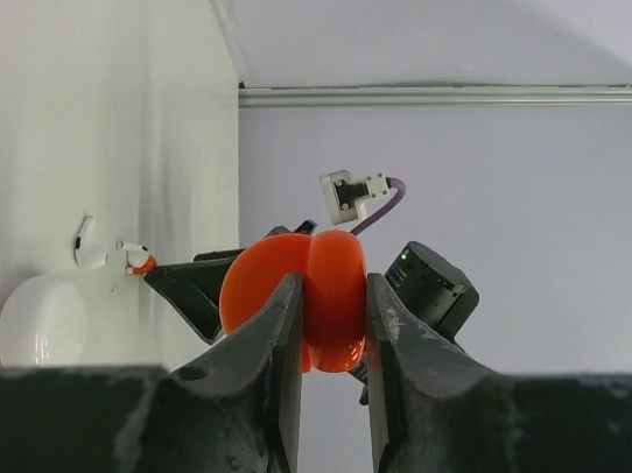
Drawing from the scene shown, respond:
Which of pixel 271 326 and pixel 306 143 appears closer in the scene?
pixel 271 326

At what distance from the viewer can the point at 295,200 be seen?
89.1 centimetres

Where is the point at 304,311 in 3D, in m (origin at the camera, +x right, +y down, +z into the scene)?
(-0.003, 0.023, 0.141)

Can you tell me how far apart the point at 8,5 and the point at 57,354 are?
160 millimetres

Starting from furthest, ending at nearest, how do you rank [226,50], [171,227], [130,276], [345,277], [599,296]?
[599,296] > [226,50] > [171,227] > [130,276] > [345,277]

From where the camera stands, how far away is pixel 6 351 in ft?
0.644

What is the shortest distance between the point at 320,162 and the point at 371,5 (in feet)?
1.062

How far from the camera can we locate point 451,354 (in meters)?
0.084

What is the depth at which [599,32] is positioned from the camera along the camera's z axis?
27.78 inches

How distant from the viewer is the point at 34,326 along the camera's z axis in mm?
200

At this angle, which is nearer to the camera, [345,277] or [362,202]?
[345,277]

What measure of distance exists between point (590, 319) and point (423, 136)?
1.616 feet

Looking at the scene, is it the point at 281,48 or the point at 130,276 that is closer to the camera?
the point at 130,276

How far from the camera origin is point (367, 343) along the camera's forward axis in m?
0.138

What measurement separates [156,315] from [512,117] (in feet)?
2.635

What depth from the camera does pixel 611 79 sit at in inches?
33.93

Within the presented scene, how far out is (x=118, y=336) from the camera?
31.7 cm

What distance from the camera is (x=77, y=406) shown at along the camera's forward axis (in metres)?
0.034

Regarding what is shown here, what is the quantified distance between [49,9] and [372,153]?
70.6 centimetres

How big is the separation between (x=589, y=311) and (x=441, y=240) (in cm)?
32.9

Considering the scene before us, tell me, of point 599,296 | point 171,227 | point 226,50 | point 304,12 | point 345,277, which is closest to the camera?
point 345,277

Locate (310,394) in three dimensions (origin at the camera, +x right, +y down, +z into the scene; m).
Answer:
(-0.009, 0.294, 0.859)

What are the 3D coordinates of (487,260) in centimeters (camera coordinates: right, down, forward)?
(34.0, 4.7, 88.2)
